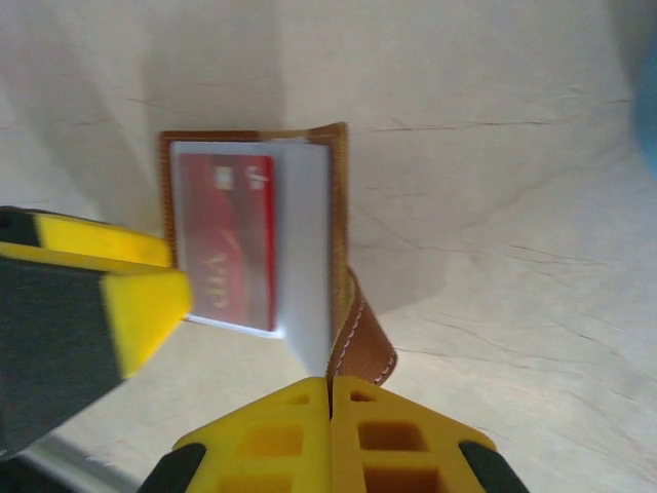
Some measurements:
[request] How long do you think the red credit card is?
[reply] Roughly 8.5 centimeters at its longest.
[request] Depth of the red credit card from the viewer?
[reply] Close to 19.8 centimeters.
